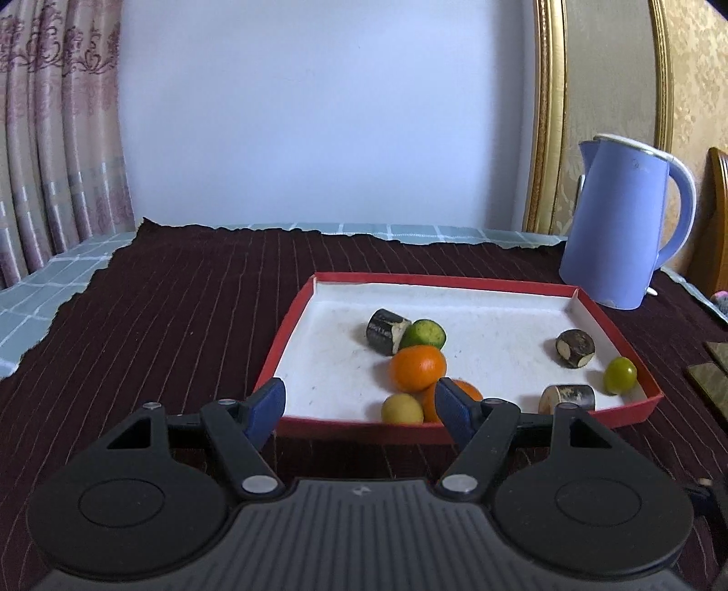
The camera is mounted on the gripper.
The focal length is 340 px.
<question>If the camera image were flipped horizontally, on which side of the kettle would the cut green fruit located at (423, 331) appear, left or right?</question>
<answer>Right.</answer>
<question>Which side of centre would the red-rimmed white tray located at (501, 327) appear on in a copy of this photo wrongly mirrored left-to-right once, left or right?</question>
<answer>Left.</answer>
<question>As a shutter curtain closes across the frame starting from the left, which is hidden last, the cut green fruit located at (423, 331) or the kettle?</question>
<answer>The kettle.</answer>
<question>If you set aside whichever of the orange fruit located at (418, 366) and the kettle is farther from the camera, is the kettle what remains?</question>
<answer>No.</answer>
